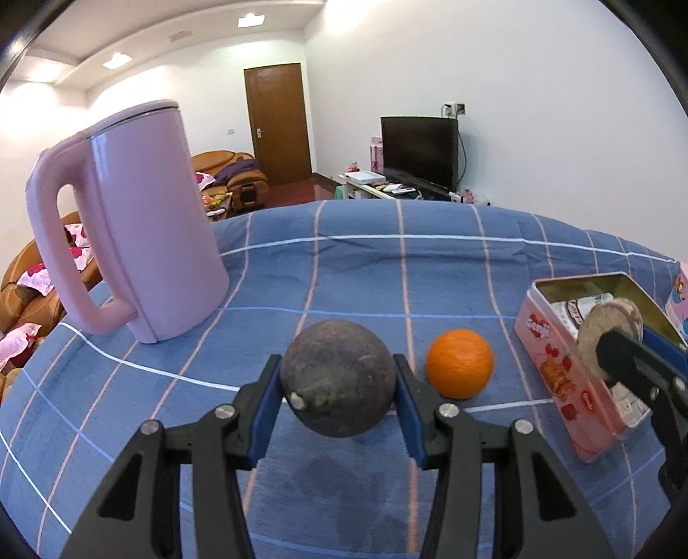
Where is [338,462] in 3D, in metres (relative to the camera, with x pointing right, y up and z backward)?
(0.001, -0.096, -0.129)

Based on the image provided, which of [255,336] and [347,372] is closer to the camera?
[347,372]

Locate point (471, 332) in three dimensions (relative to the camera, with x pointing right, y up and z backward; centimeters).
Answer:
(9.1, -2.6, -16.0)

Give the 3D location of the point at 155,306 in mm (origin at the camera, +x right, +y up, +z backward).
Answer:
(-167, -12, -201)

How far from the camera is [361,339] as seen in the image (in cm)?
9.7

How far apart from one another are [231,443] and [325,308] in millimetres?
179

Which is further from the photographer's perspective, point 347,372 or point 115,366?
point 115,366

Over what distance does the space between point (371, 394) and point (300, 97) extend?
14.940ft

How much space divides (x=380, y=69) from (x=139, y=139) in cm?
246.4

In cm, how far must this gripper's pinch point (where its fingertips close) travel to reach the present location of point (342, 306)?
11.1

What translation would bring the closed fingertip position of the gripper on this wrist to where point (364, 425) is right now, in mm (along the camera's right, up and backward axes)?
(11, -15, 41)

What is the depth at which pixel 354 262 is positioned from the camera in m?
0.27

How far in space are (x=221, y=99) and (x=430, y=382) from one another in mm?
4382

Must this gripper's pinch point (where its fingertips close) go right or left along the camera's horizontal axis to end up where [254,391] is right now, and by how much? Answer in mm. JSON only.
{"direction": "left", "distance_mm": 29}

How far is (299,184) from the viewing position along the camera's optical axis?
3934mm

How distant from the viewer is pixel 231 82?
2759 mm

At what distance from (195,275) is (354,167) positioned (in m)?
2.30

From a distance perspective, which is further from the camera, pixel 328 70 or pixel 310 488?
pixel 328 70

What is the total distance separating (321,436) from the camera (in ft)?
0.47

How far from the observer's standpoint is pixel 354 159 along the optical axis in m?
2.71

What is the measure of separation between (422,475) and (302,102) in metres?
4.57

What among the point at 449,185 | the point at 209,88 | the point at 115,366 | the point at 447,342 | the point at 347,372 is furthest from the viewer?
the point at 209,88

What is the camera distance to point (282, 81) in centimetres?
305.0

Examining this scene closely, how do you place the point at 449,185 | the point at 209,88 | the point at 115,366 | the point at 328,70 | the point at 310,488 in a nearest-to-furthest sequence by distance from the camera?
the point at 310,488
the point at 115,366
the point at 449,185
the point at 328,70
the point at 209,88

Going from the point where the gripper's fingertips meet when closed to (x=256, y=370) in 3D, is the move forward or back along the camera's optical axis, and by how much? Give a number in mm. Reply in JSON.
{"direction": "forward", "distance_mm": 55}

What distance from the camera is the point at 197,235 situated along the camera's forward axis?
224 mm

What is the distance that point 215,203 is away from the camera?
70.13 inches
